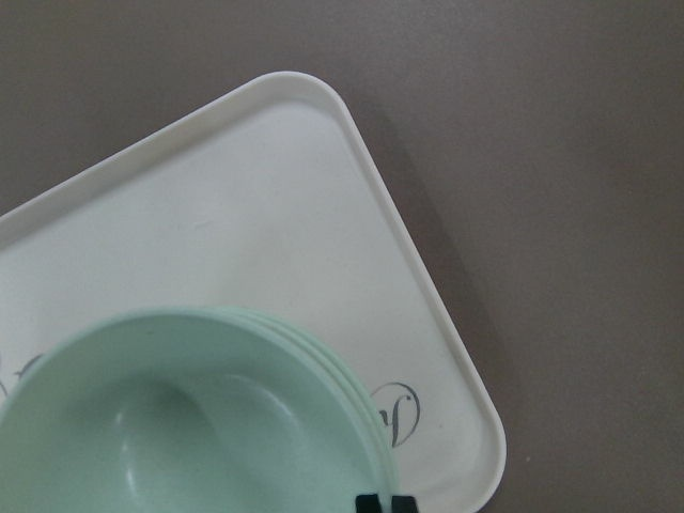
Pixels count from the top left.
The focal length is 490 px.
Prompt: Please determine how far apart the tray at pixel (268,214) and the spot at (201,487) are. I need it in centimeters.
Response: 12.7

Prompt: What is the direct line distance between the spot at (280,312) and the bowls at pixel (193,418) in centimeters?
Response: 6.1

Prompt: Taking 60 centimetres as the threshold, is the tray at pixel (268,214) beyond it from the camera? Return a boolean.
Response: False

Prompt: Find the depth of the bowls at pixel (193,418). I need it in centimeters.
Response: 21.7

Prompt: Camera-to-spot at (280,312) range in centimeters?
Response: 24.0

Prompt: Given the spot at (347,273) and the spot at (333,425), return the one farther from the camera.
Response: spot at (347,273)

